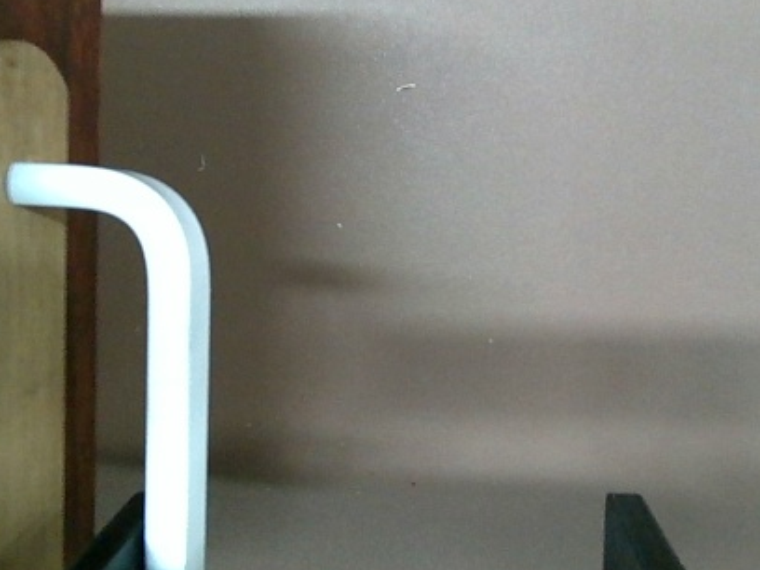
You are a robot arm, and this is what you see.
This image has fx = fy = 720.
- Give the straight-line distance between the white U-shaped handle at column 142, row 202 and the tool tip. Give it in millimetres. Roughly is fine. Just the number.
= 88
